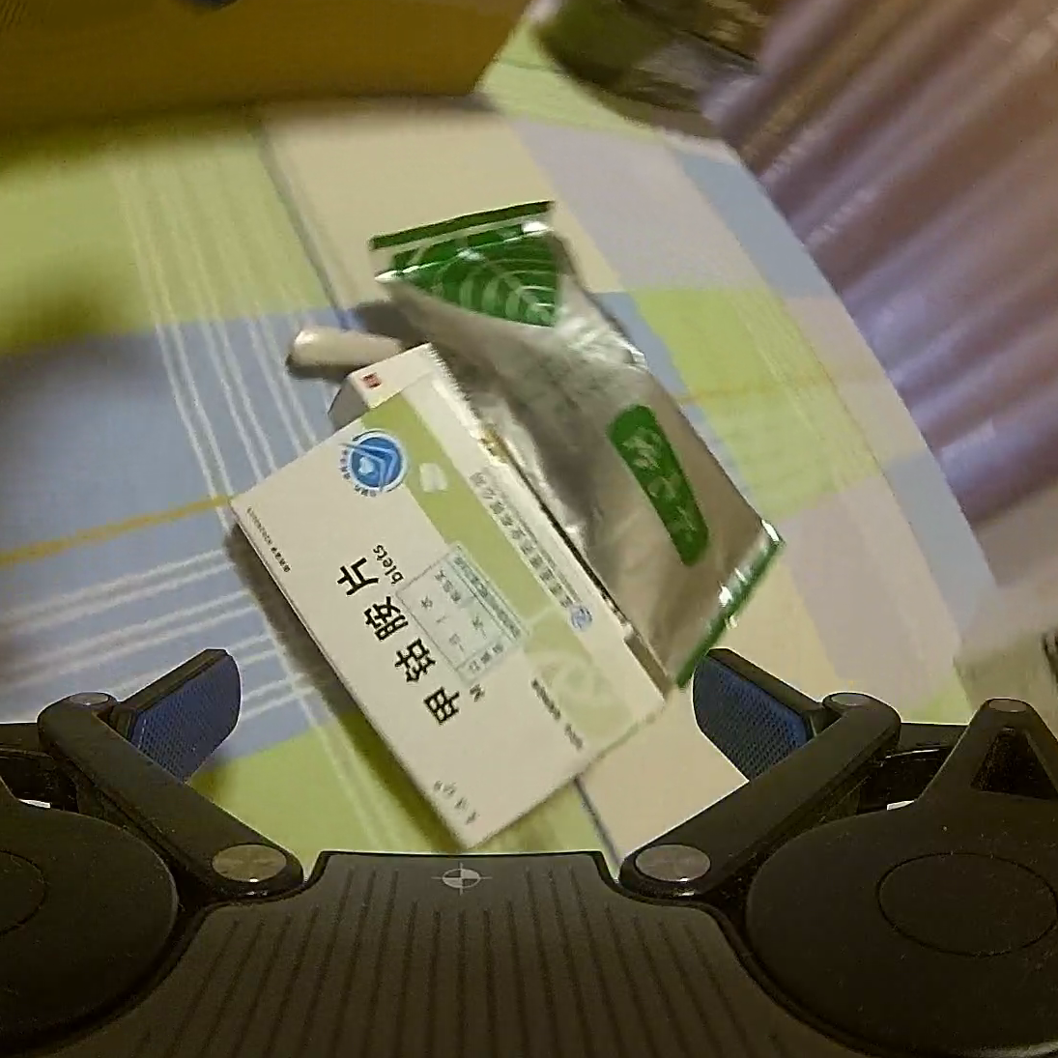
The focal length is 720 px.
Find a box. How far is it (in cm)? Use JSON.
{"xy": [443, 596], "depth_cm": 18.8}
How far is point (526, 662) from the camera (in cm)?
18.6
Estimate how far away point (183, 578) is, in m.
0.192
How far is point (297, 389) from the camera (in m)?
0.242
